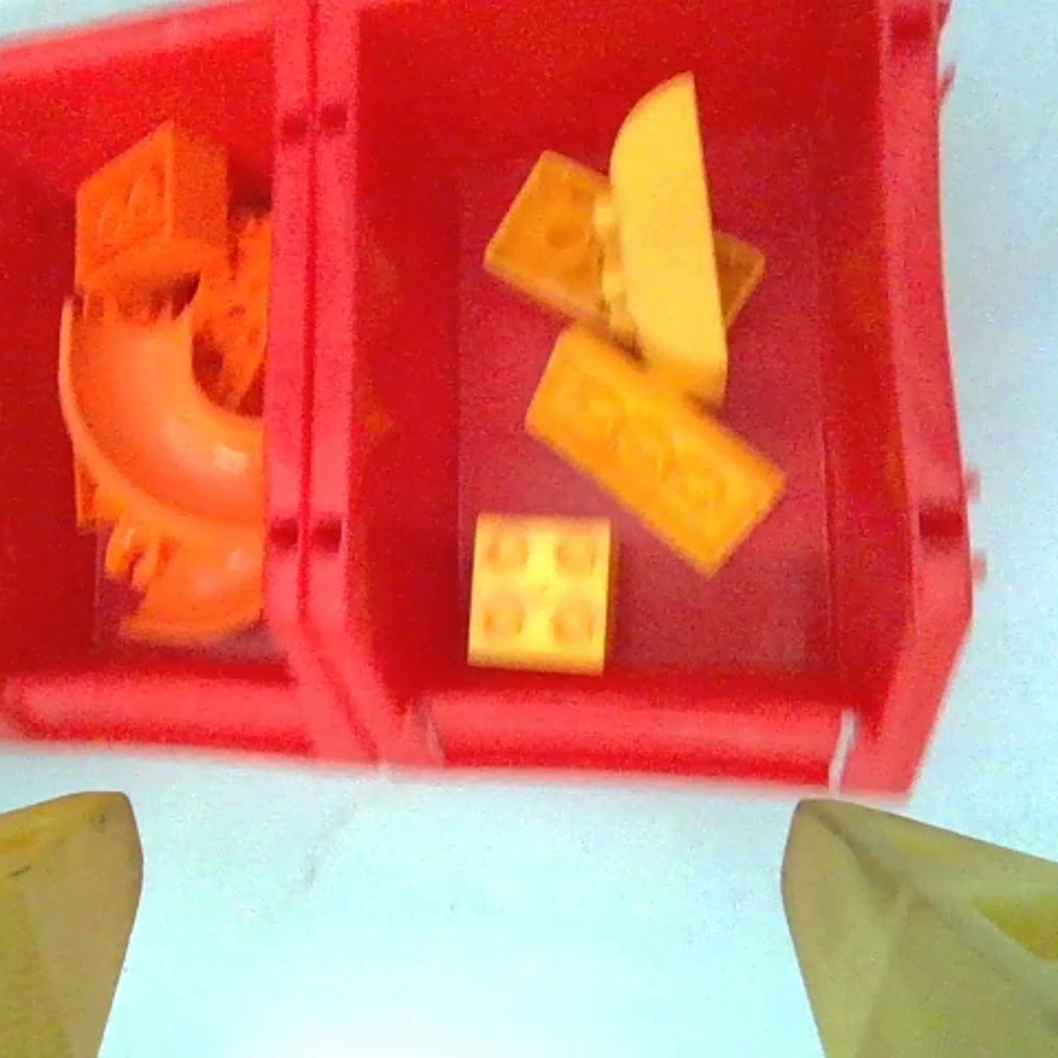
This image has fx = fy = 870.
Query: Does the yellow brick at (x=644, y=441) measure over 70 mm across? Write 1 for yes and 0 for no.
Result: 0
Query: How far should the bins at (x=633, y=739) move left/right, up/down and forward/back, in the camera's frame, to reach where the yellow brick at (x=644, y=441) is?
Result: 7 mm right / 68 mm up / 20 mm forward.
